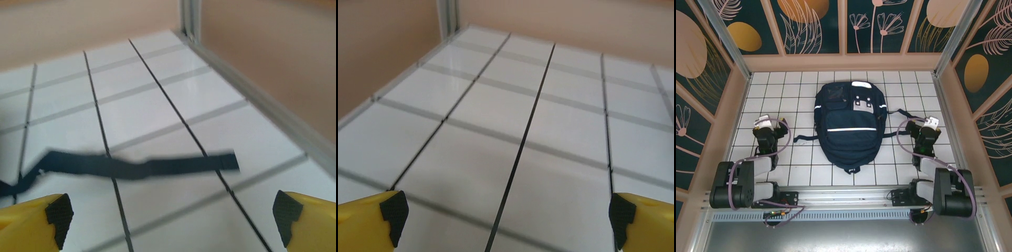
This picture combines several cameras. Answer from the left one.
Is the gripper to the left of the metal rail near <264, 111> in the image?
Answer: Yes.
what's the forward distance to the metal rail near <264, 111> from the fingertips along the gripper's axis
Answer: 7.0 in.
